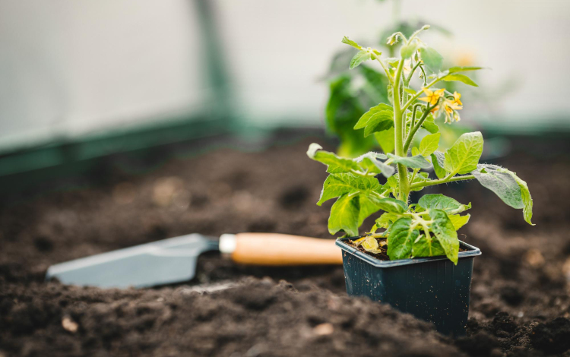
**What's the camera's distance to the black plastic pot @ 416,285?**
Estimated at 41.1 cm.

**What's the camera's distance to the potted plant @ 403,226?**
Estimated at 40.5 cm.

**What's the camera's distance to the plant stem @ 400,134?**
Estimated at 41.5 cm.

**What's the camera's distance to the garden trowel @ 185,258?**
Estimated at 63.7 cm.

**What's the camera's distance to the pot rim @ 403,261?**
Estimated at 40.1 cm.

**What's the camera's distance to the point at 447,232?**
Estimated at 39.6 cm.

